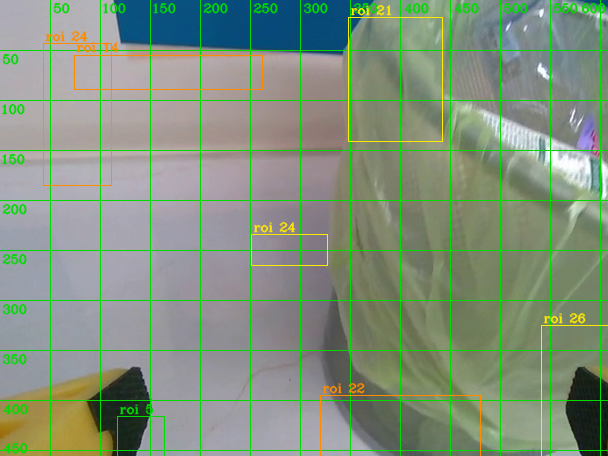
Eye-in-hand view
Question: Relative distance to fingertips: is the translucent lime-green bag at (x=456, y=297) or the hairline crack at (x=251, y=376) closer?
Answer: The translucent lime-green bag

